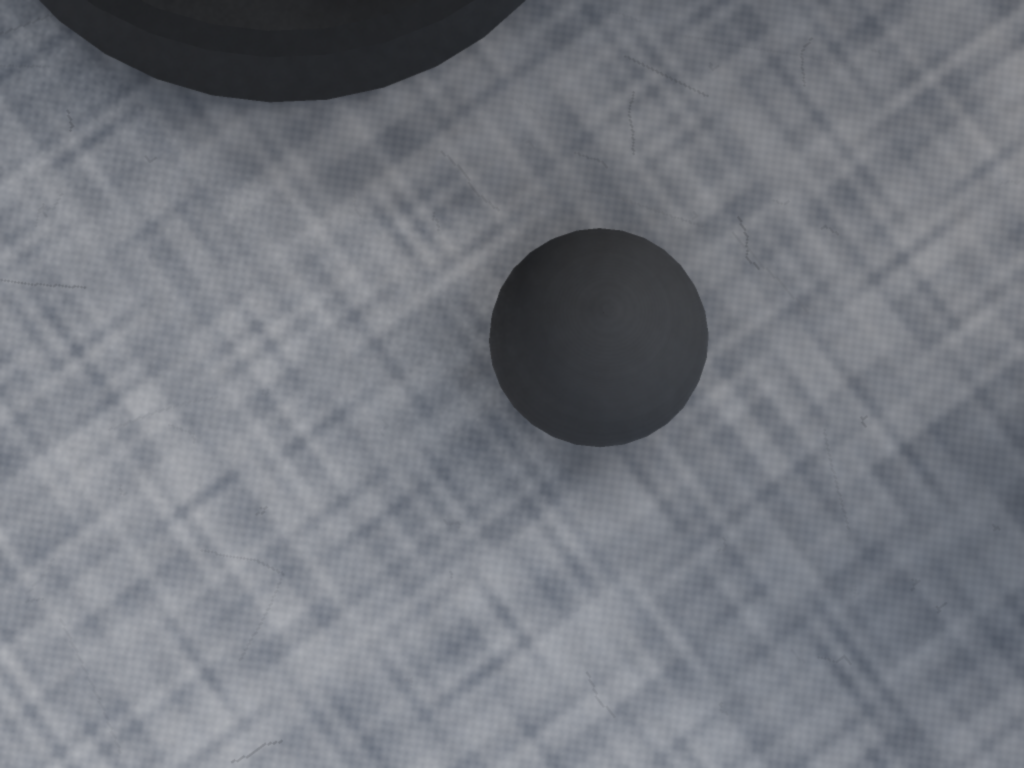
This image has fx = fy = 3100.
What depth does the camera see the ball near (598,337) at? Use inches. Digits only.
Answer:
23.1
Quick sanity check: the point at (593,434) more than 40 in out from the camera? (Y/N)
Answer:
N
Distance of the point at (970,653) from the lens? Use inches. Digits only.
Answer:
24.4
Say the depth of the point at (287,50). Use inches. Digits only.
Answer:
23.9
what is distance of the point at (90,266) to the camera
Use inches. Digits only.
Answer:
24.7
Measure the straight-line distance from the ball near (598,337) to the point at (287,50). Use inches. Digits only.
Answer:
3.3
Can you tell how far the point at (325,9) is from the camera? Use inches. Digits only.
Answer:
23.8
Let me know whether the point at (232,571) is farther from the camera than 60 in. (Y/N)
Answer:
N
